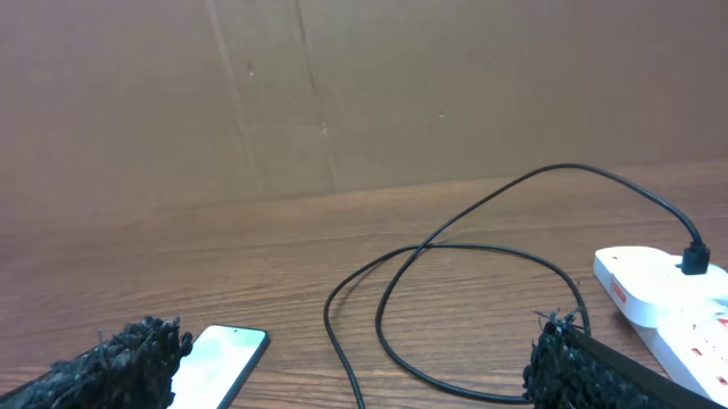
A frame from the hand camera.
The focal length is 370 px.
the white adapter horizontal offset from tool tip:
21.8 cm right
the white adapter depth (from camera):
25.7 cm
